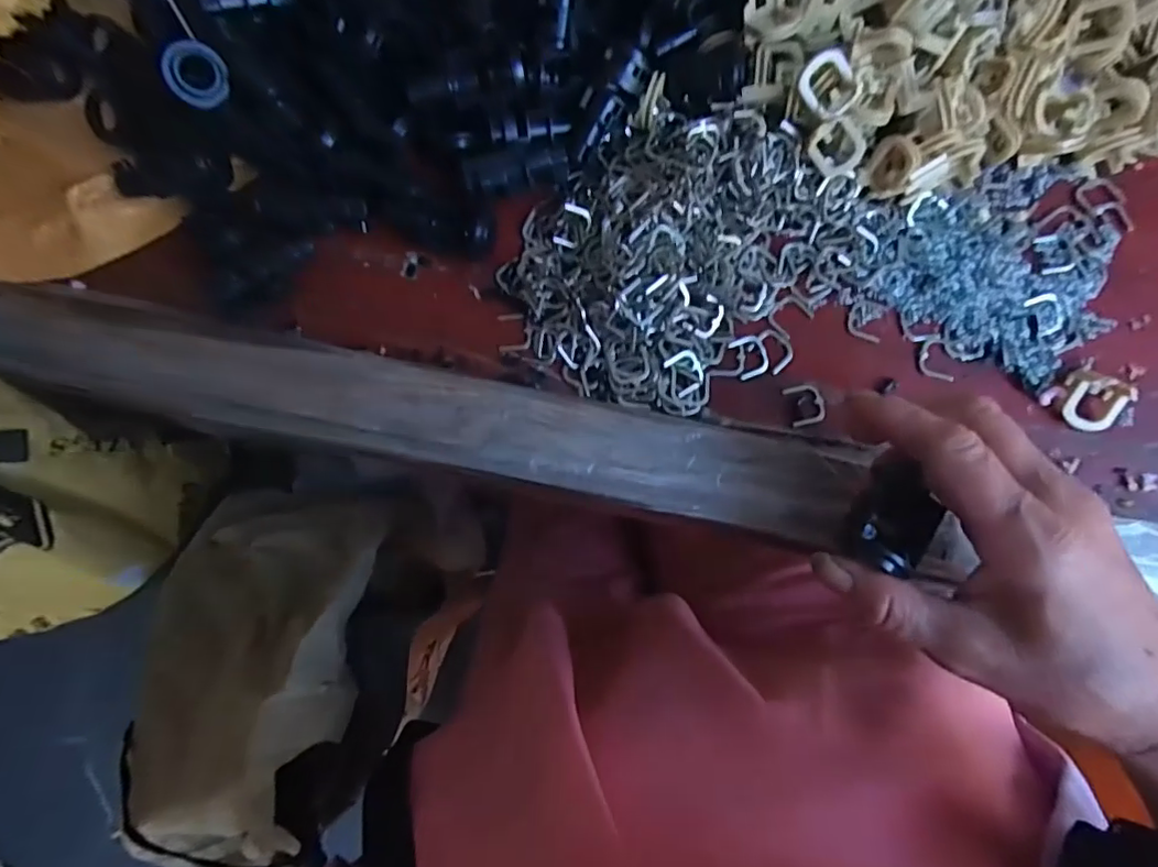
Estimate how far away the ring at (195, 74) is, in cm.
28.8
